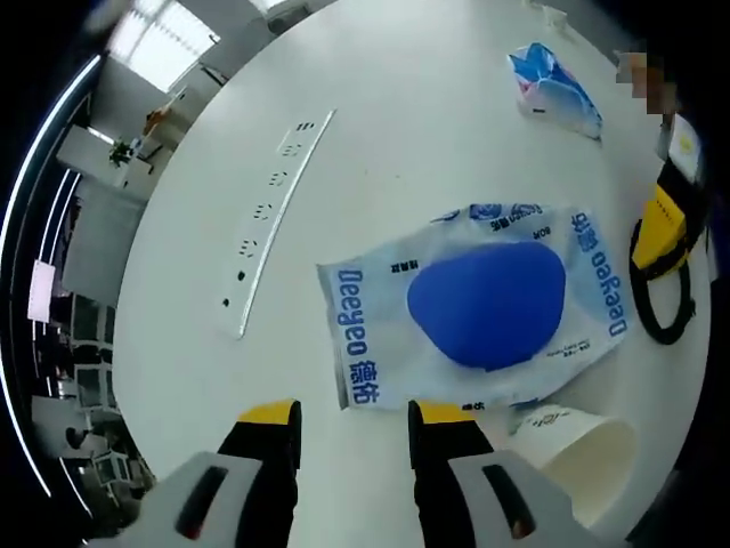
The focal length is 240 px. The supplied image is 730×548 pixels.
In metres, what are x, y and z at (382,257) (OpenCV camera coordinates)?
(0.015, -0.022, 0.164)

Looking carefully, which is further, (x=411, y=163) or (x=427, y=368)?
(x=411, y=163)

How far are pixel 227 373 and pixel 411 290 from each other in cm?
19.9

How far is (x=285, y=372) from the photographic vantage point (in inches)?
7.36

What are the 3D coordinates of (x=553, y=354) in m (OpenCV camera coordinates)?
(0.117, 0.039, 0.108)

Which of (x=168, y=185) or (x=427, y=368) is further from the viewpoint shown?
(x=168, y=185)

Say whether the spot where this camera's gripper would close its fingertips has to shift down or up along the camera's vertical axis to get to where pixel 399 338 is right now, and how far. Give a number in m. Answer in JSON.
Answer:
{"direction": "up", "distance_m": 0.021}

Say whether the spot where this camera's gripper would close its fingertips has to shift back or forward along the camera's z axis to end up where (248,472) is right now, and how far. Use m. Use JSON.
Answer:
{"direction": "back", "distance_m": 0.075}

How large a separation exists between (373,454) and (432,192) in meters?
0.206

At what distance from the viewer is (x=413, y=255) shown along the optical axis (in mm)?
158

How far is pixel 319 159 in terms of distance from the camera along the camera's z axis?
223 millimetres

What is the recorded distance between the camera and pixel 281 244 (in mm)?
215

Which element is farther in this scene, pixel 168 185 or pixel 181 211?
pixel 168 185

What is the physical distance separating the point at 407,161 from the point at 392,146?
0.026m

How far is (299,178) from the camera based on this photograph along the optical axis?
0.226 meters

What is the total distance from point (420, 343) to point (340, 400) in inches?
2.46

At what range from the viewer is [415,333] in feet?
0.465

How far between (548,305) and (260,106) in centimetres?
49.5

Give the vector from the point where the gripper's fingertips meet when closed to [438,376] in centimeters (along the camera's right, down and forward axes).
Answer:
(4.8, 0.0, 0.7)

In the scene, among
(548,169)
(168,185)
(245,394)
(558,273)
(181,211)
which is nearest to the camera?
(558,273)

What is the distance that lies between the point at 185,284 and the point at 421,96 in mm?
380

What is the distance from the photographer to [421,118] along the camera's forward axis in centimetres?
19.3

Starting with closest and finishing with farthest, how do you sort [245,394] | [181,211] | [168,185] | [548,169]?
[548,169] < [245,394] < [181,211] < [168,185]

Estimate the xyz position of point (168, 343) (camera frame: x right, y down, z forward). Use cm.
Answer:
(-28.6, 7.8, 26.7)

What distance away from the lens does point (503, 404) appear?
0.111 metres

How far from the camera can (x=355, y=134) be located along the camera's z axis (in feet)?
0.706

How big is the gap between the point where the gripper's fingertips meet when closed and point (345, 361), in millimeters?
25
